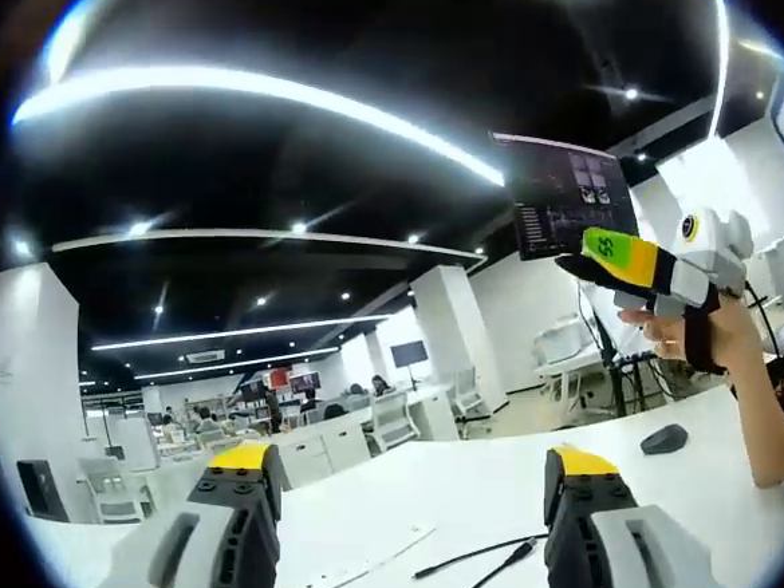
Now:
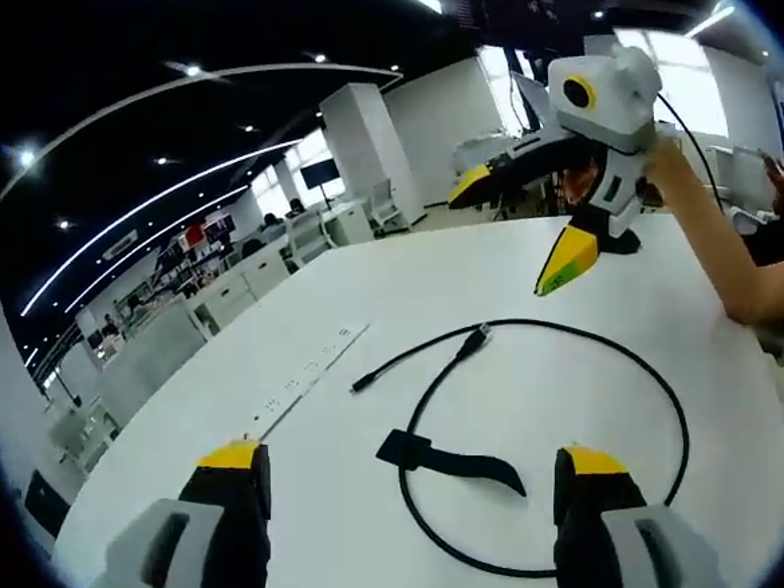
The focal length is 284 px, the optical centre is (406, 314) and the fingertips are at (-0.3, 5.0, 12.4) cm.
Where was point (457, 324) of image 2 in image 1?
[511, 536]
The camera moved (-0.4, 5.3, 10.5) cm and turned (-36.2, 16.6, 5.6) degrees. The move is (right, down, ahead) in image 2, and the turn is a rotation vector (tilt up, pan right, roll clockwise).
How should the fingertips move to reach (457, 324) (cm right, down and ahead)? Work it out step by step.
Same point in image 1: (511, 536)
Lens distortion: too large to triangulate
Estimated depth ≈ 37.5 cm
Right of the camera = (x − centre x) × depth ÷ focal length = (457 − 406) × 37.5 ÷ 284 = 6.7 cm
Down from the camera = (y − centre y) × depth ÷ focal length = (324 − 314) × 37.5 ÷ 284 = 1.3 cm
Offset = (right, down, depth) − fingertips = (6.7, 1.3, 37.5) − (-0.3, 5.0, 12.4) = (7.0, -3.7, 25.1) cm
Would closing now pinch that exact spot? no
